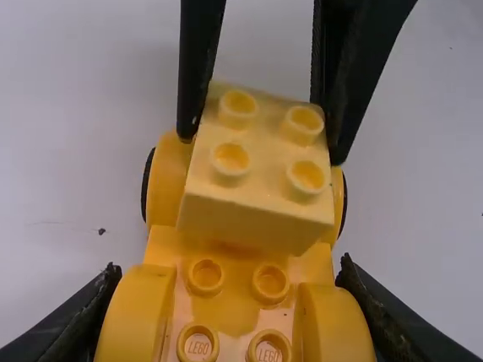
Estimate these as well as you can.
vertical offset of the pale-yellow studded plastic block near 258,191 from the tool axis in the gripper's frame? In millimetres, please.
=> up: 34
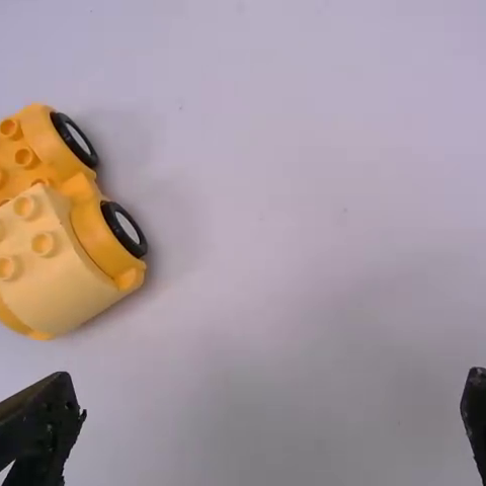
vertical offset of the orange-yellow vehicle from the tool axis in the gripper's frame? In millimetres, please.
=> up: 11
